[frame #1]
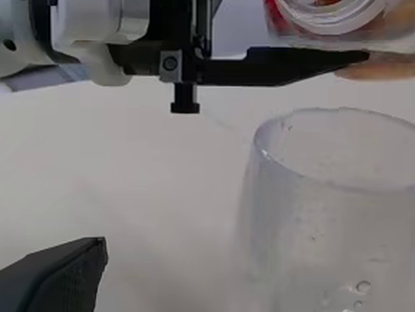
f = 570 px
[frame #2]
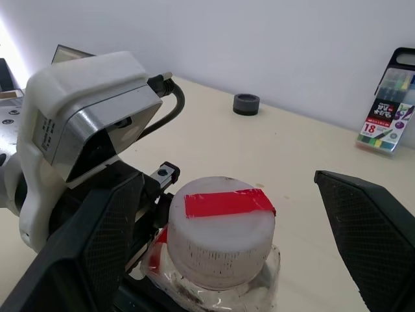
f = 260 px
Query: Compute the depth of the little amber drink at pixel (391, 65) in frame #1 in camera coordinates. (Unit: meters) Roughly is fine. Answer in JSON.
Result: {"value_m": 0.21}
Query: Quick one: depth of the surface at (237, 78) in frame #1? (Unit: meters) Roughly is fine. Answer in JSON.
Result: {"value_m": 0.23}
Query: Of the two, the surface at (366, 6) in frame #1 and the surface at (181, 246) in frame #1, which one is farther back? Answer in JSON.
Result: {"value": "surface at (181, 246) in frame #1"}
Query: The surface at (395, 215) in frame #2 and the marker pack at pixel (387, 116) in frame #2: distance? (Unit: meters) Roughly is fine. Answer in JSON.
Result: {"value_m": 0.51}
